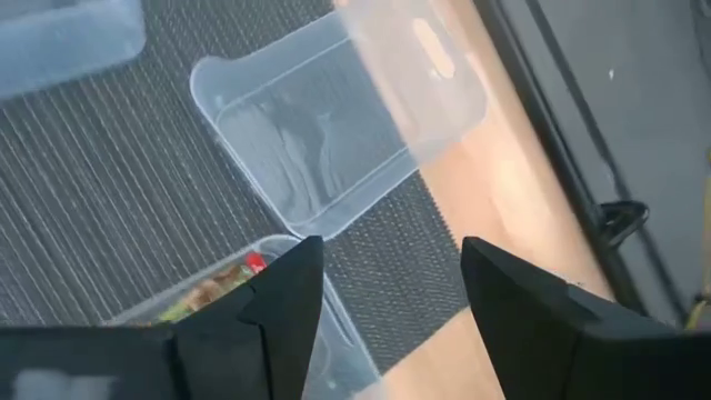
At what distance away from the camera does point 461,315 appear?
1.152ft

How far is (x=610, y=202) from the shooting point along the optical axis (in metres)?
0.431

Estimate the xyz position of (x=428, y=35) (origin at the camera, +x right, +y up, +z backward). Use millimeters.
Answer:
(80, 176, -383)

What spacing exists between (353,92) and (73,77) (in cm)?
22.2

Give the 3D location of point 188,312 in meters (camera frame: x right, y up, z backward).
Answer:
(-0.110, -0.075, -0.237)

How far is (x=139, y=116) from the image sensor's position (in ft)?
0.907

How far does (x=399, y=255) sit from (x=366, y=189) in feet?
0.226

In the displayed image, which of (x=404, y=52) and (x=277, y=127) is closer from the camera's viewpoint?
(x=277, y=127)

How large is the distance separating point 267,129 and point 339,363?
0.209 m

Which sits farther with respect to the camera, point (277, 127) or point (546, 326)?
point (277, 127)

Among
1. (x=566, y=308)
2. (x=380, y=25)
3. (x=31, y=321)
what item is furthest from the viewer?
(x=380, y=25)

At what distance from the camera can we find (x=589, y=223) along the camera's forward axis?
411 mm

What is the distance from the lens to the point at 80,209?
255 millimetres

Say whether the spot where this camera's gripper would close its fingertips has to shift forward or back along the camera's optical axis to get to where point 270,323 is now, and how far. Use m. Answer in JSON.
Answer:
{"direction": "back", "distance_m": 0.041}

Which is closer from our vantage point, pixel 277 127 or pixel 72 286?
pixel 72 286

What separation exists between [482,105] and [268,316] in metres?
0.386

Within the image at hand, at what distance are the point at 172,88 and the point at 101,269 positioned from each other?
0.147m

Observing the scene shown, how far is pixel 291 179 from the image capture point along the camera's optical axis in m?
0.311

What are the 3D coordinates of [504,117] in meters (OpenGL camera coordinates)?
(0.170, 0.093, -0.404)

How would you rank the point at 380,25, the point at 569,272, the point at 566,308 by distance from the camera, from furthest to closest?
1. the point at 569,272
2. the point at 380,25
3. the point at 566,308

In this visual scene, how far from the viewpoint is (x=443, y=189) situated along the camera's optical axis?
0.363m

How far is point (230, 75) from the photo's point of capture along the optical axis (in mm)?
304

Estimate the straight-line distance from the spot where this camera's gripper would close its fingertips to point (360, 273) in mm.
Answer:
217

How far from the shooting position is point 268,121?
1.017 feet

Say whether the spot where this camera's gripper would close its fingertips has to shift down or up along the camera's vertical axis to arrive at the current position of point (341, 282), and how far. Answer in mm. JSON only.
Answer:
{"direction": "down", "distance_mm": 54}

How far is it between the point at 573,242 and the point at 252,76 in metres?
0.390

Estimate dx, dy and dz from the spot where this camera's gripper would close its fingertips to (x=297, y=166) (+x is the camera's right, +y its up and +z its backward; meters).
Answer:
(-0.060, 0.048, -0.205)
